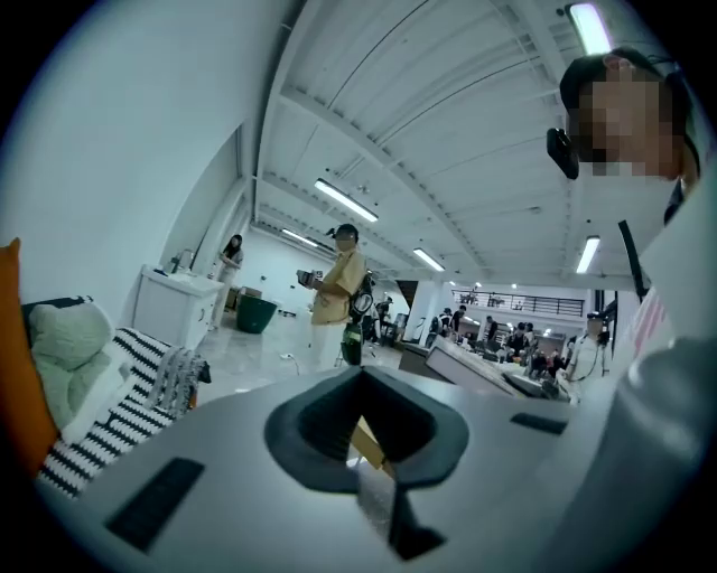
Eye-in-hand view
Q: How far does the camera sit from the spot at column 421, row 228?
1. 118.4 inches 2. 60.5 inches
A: 1
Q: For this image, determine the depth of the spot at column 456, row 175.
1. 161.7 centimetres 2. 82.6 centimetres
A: 1
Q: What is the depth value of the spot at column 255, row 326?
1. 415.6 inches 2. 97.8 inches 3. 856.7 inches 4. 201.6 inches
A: 2
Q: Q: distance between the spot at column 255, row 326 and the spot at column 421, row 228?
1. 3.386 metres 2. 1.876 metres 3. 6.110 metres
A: 1
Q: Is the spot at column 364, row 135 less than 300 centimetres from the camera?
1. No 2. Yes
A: 2
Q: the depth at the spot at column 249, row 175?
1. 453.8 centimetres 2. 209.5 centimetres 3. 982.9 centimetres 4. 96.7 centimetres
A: 2
